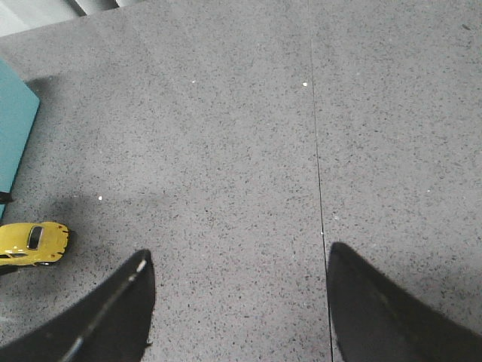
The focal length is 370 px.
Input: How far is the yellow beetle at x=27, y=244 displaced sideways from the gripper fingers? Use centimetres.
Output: 22.7 cm left.
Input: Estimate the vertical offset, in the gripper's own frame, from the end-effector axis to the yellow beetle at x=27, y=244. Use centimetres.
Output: 13.9 cm down.
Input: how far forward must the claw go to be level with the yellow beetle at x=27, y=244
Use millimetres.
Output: 243 mm.
